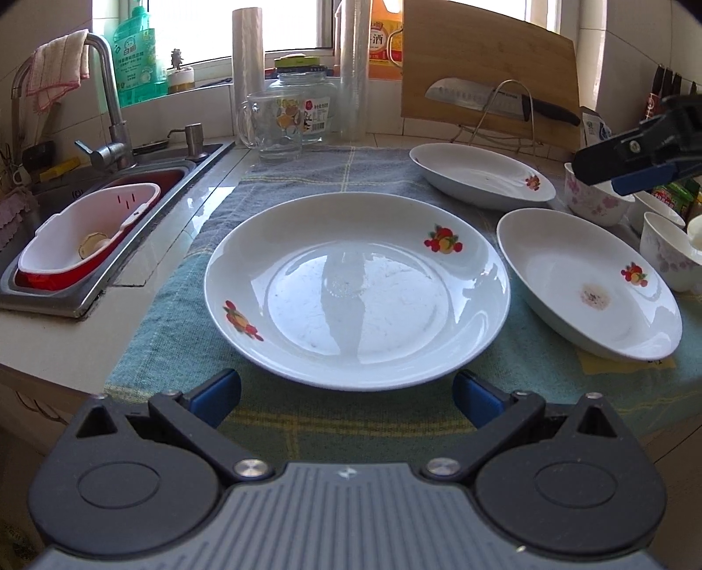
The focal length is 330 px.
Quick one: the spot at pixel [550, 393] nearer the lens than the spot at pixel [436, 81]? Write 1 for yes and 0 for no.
1

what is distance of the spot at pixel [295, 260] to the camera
The spot at pixel [295, 260] has a depth from the camera of 9.0 inches.

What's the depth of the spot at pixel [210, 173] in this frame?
The depth of the spot at pixel [210, 173] is 15.4 inches.

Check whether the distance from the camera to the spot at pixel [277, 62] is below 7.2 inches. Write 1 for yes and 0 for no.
0

